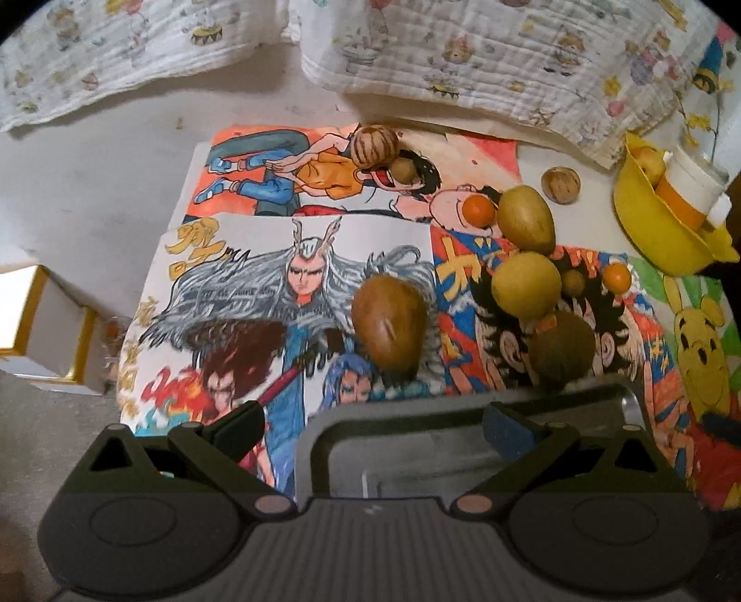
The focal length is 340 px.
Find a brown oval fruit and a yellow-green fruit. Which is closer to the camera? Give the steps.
Brown oval fruit: pixel (389, 320), depth: about 22.5 cm
Yellow-green fruit: pixel (526, 285), depth: about 25.4 cm
Comparison: 22.5 < 25.4
Closer to the camera: brown oval fruit
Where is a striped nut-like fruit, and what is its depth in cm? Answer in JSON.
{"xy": [373, 146], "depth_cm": 31.9}
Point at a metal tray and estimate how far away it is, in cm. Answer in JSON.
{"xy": [463, 408], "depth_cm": 23.6}
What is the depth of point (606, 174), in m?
0.40
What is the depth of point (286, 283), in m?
0.28
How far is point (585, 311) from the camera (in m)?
0.30
